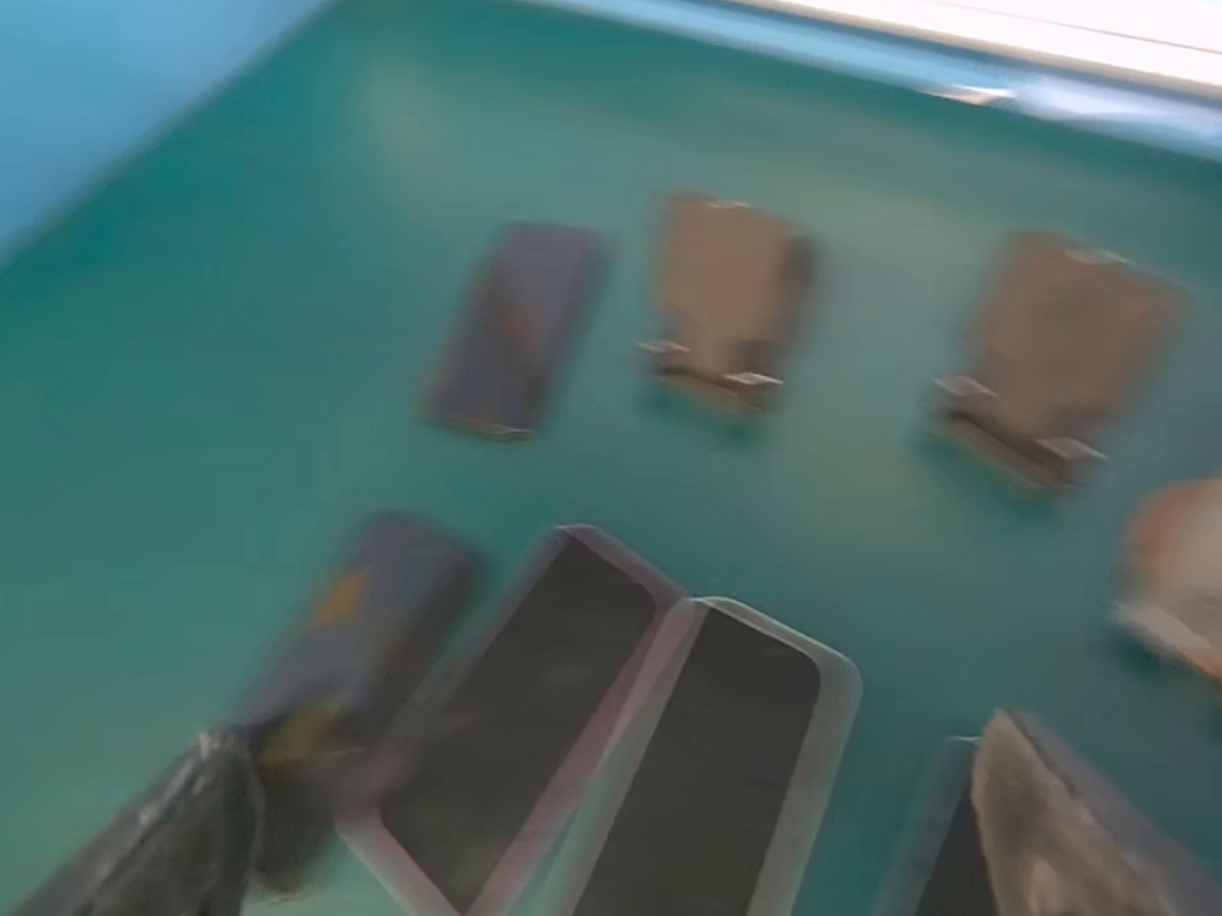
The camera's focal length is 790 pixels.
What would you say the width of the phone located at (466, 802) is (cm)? 8.0 centimeters wide.
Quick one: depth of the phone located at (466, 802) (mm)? About 335 millimeters from the camera.
